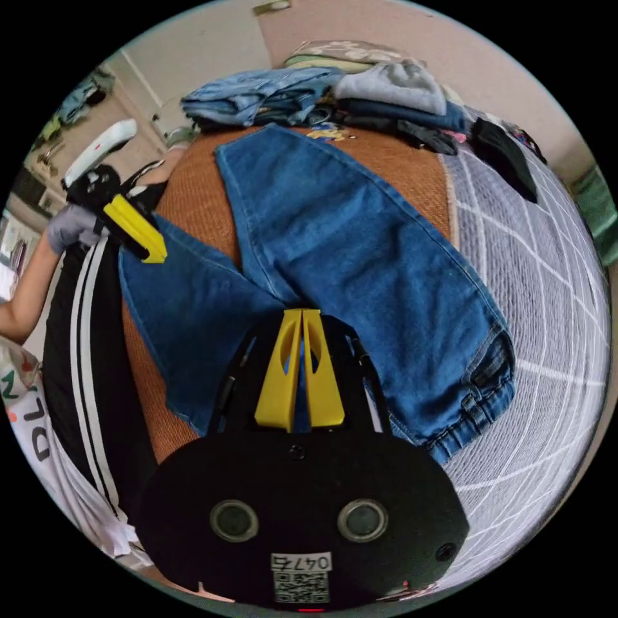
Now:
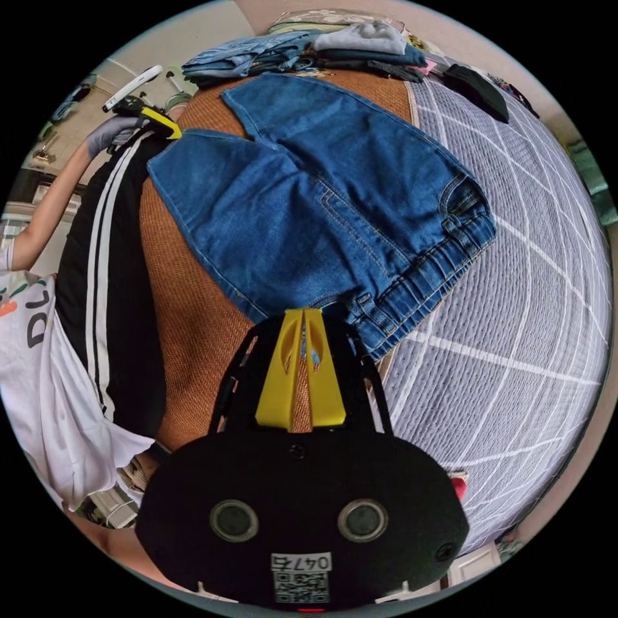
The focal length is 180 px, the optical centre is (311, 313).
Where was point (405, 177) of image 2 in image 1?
[436, 346]
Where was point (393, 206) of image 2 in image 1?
[413, 390]
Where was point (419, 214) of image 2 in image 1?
[440, 396]
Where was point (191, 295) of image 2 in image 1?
[182, 429]
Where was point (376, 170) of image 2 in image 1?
[402, 336]
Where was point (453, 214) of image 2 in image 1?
[476, 384]
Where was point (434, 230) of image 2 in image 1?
[451, 413]
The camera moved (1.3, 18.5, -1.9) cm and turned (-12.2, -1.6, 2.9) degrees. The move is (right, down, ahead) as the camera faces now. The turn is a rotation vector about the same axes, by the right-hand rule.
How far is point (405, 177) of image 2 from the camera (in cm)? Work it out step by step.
Same point in image 1: (436, 346)
Lens distortion: too large to triangulate
Depth ≈ 19.4 cm
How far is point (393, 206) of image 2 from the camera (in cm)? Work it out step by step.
Same point in image 1: (413, 390)
Lens distortion: too large to triangulate
Depth ≈ 20.3 cm
